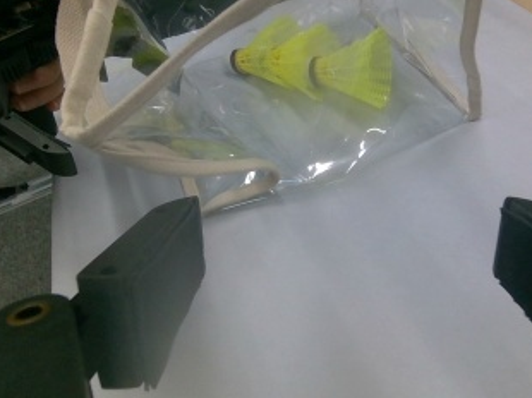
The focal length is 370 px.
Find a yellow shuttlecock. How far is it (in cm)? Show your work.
Position in the image: (352, 71)
Edges: (345, 48), (373, 105)
Span in the image = √((373 - 345)² + (105 - 48)²) = 64 px
True span ≈ 5.4 cm
Distance = focal length · true span / span in the image = 370 · 5.4 / 64 = 31.2 cm
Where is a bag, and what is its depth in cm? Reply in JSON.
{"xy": [325, 76], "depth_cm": 32.4}
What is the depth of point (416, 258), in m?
0.24
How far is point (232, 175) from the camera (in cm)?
29.3
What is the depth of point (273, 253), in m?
0.26
